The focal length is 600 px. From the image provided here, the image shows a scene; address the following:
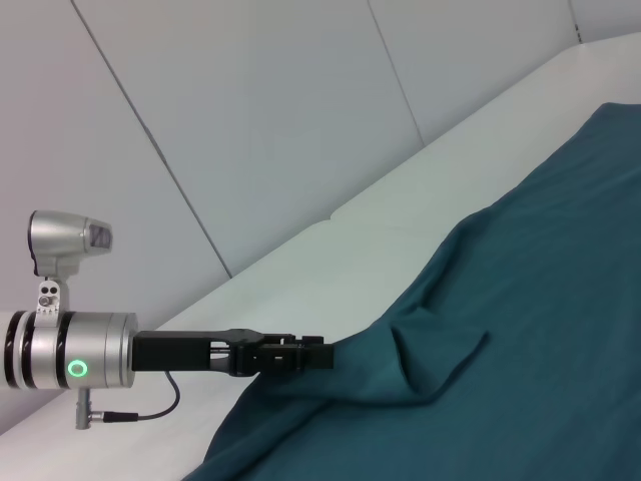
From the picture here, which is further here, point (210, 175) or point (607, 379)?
point (210, 175)

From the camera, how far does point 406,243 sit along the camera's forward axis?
0.683 metres

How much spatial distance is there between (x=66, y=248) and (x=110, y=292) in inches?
14.57

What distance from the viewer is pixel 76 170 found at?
2.459ft

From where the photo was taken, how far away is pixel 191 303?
843mm

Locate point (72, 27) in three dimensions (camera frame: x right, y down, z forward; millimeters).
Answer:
(-298, -253, 720)

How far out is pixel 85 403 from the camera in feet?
1.508

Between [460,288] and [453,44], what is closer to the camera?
[460,288]

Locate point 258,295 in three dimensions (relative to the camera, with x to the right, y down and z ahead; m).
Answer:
(-0.083, 0.064, 0.745)

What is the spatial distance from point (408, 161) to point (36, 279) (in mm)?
550

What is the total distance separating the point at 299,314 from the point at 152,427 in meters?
0.181

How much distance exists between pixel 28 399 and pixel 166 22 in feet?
1.625

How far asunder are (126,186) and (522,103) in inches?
23.38

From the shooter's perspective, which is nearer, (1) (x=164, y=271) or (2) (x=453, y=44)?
(1) (x=164, y=271)

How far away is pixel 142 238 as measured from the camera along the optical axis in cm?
80.2

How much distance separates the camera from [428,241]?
65.8 cm

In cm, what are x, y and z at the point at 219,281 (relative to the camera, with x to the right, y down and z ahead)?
(-15.1, 5.4, 86.1)

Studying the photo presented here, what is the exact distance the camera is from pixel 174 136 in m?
0.800

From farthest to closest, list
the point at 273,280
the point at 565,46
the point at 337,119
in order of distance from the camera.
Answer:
the point at 565,46, the point at 337,119, the point at 273,280

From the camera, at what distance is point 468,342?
0.454 m

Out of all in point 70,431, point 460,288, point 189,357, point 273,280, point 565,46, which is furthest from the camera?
point 565,46

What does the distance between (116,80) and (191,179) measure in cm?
15.3

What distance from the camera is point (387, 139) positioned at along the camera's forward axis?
3.142ft
